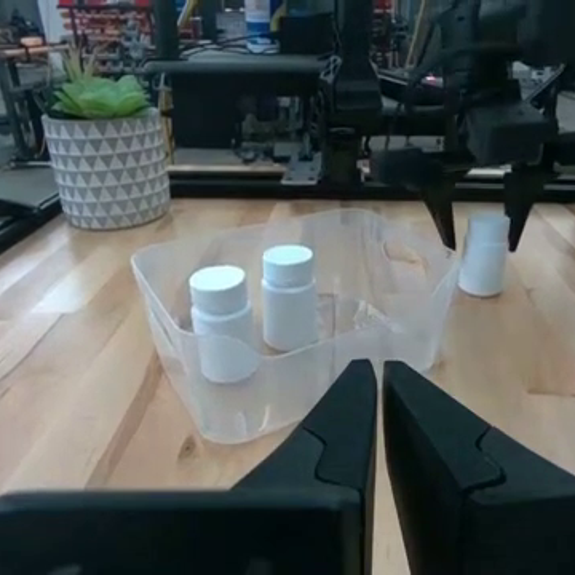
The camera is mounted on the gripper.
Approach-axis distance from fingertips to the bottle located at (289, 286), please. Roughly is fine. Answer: Roughly 25 cm
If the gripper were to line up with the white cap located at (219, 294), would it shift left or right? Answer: Left
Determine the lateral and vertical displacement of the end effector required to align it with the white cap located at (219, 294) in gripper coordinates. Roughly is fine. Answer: Left by 8 cm, down by 5 cm
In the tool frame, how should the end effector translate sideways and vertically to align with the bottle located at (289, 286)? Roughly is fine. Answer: Left by 4 cm, down by 6 cm
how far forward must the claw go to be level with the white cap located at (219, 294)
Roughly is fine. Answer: Roughly 20 cm
